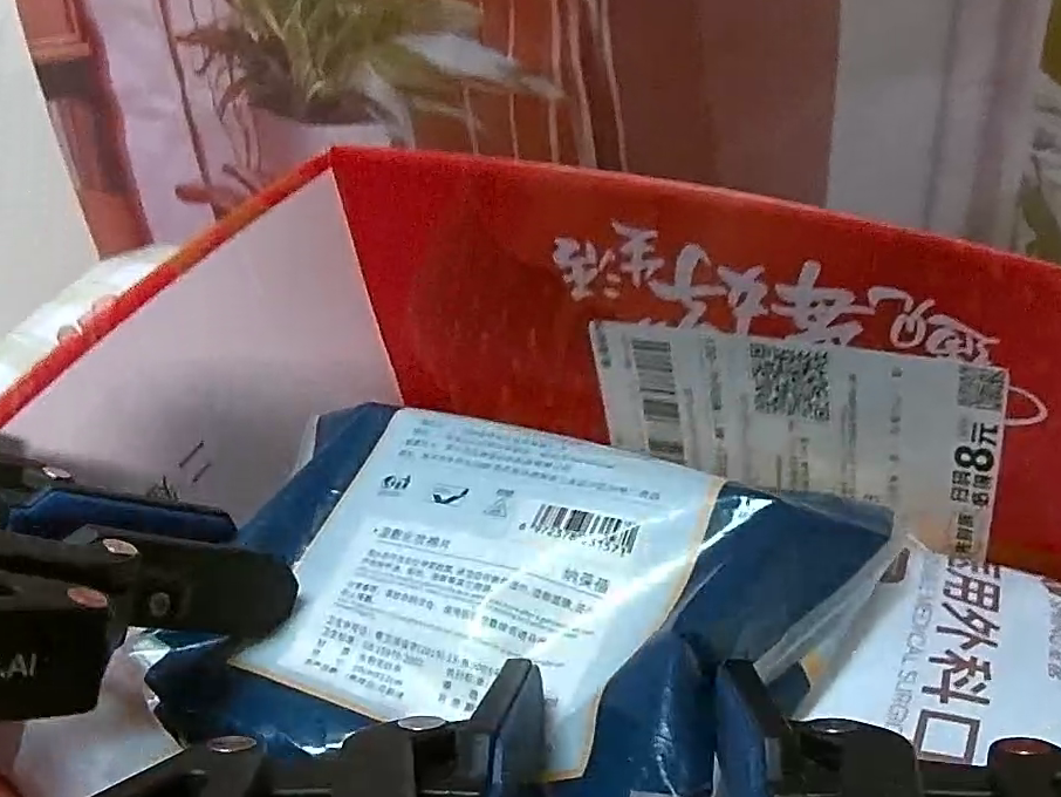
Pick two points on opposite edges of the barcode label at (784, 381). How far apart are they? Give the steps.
True span: about 2.4 cm
Endpoints: (751, 378), (829, 387)
Apparent span = sqrt((829 - 751)^2 + (387 - 378)^2) = 79 px
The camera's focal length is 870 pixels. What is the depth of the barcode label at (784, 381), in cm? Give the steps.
Distance from the camera = focal length * true span / apparent span = 870 * 2.4 / 79 = 26.4 cm
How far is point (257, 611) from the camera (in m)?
0.165
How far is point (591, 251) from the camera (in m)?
0.262
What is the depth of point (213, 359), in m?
0.252
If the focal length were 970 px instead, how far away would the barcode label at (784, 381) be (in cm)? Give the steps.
Distance from the camera = focal length * true span / apparent span = 970 * 2.4 / 79 = 29.5 cm
